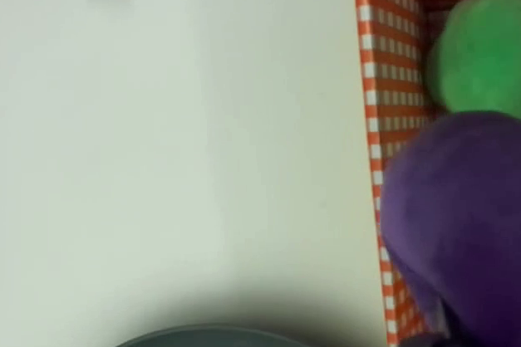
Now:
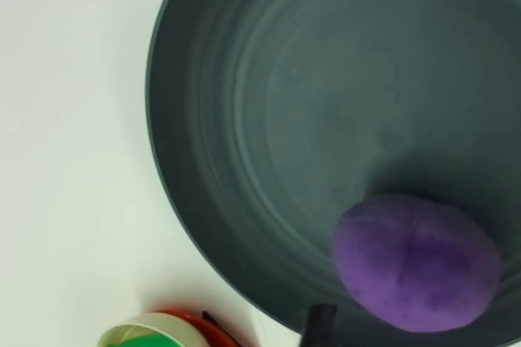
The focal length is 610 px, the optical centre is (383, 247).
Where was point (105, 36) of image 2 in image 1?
out of view
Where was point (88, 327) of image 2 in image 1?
out of view
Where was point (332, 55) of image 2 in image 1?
out of view
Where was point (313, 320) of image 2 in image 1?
on the gripper
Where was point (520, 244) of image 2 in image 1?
out of view
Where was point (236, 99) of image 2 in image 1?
out of view
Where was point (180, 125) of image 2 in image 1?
out of view
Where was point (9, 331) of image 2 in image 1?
out of view
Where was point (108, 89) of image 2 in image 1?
out of view
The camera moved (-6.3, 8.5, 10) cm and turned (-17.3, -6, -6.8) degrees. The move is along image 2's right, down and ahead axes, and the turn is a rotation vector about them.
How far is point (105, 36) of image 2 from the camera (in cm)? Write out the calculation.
In image 1: out of view, so can't triangulate
Estimated depth ≈ 34.2 cm
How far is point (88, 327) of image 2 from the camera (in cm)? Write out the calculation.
In image 1: out of view, so can't triangulate
Estimated depth ≈ 45.4 cm
